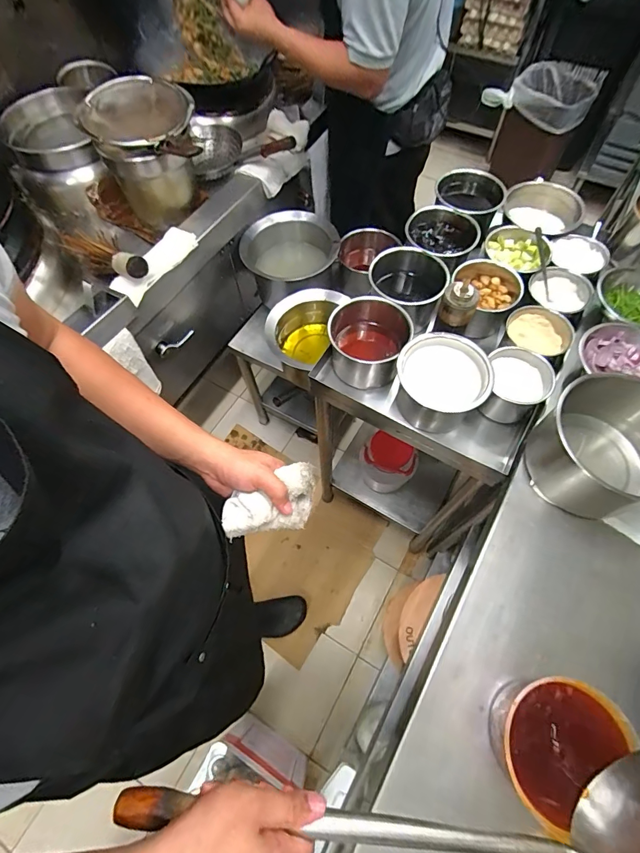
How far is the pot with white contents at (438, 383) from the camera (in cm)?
72.7
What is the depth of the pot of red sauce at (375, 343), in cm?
79.0
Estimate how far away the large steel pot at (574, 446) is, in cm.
58.7
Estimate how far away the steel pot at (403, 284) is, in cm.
83.1
